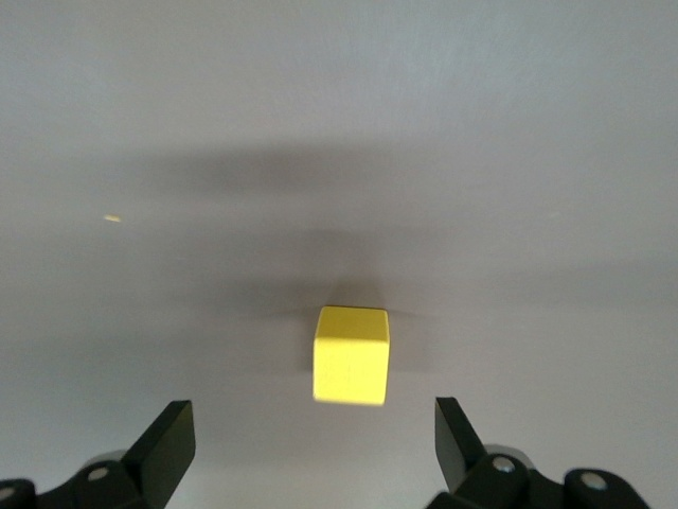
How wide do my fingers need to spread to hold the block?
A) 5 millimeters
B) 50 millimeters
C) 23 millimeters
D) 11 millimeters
B
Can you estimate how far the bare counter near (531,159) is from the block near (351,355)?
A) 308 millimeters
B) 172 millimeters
B
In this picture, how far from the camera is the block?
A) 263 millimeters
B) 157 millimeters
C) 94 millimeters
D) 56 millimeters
A
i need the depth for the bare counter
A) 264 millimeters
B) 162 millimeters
A
